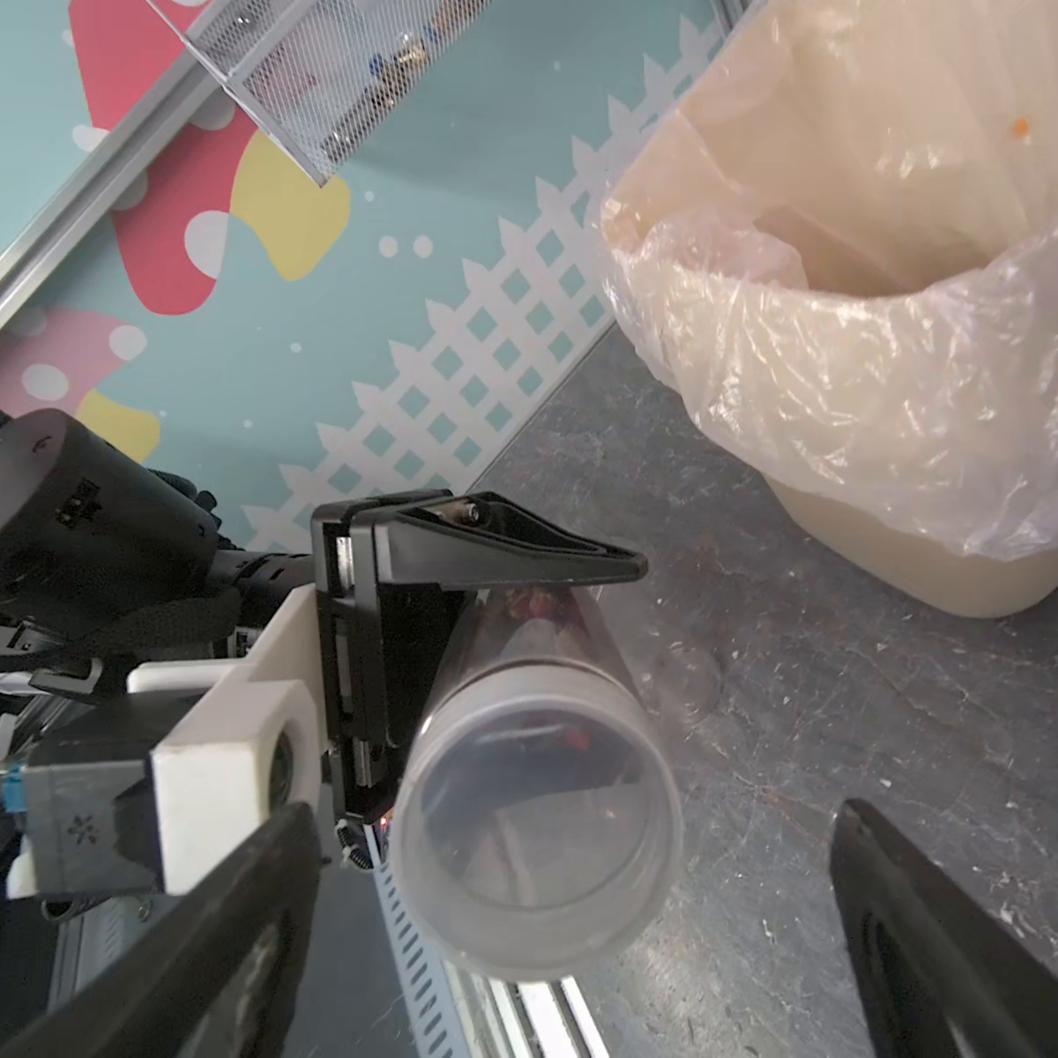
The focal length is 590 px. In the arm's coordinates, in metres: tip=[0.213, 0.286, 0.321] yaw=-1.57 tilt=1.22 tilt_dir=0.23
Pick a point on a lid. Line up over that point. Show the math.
Lid: at (538, 823)
Going straight down, the gripper lands at: (637, 872)
Error right in the picture ≈ -0.014 m
Error up in the picture ≈ 0.007 m
Picture right, in the arm's axes = (cos(yaw), sin(yaw)) = (cos(-1.57), sin(-1.57)) = (0.001, -1.000)
Picture up, in the arm's axes = (-sin(yaw), cos(yaw)) = (1.000, 0.001)
Move = error right × picture right + error up × picture up = -0.014 × (0.001, -1.000) + 0.007 × (1.000, 0.001) = (0.007, 0.014) m
Goal = tip + move = (0.213, 0.286) + (0.007, 0.014) = (0.220, 0.300) m
Distance to move = √(0.007² + 0.014²) = 0.016 m
Lined up before the move (within 0.02 m)? 0.016 < 0.02, so yes
